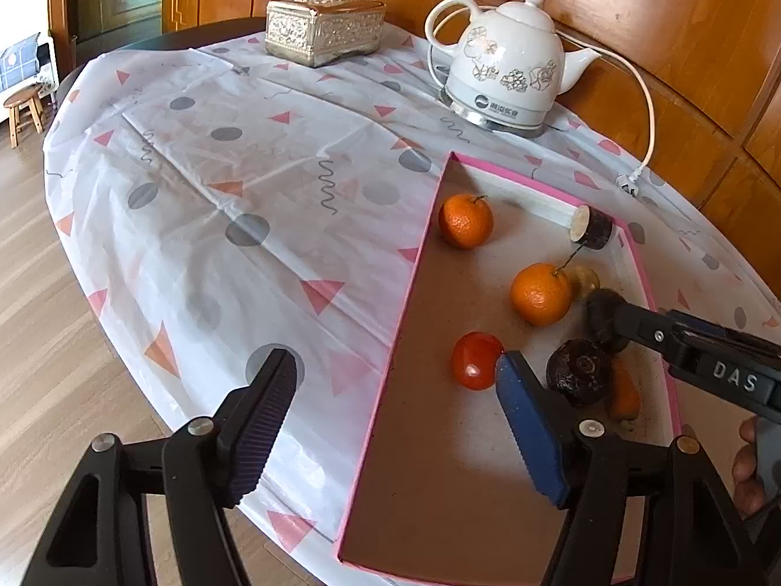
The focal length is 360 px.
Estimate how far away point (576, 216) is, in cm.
29.6
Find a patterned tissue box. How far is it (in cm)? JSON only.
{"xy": [314, 27], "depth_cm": 41.4}
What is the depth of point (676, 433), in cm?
15.0
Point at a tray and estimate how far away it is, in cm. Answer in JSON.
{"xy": [448, 507], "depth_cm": 13.6}
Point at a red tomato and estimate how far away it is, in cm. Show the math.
Pixel: (477, 351)
Opposite edges: (467, 387), (483, 332)
Apparent size = √((483 − 467)² + (387 − 332)²) = 57 px
True size ≈ 2.9 cm
Distance from the camera = focal length × true size ÷ apparent size = 360 × 2.9 ÷ 57 = 18.3 cm
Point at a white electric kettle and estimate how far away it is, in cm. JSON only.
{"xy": [509, 69], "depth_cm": 36.7}
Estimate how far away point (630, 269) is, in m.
0.263
